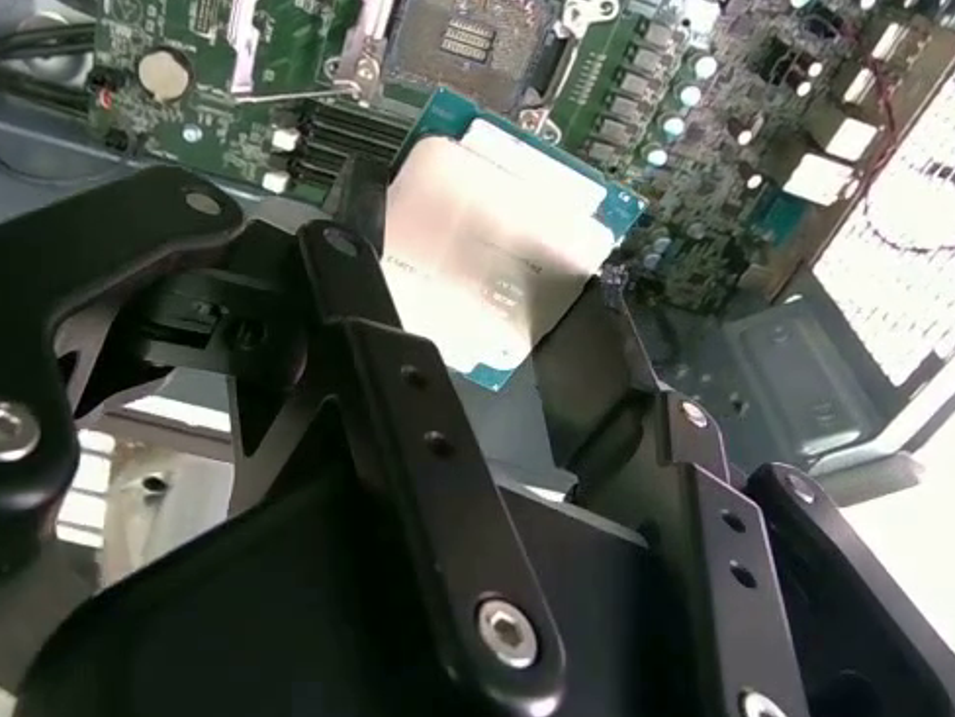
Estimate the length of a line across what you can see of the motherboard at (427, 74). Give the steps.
Physical span ≈ 30.5 cm
Edges: (92, 74), (844, 74)
Span in the image = 844 - 92 = 752 px
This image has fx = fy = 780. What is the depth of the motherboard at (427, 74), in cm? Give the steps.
Distance from the camera = focal length × physical span / span in the image = 780 × 30.5 / 752 = 31.6 cm
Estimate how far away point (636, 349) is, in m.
0.135
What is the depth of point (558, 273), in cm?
14.8
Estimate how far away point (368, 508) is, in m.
0.074
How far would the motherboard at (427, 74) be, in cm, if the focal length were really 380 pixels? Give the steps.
Distance from the camera = focal length × physical span / span in the image = 380 × 30.5 / 752 = 15.4 cm
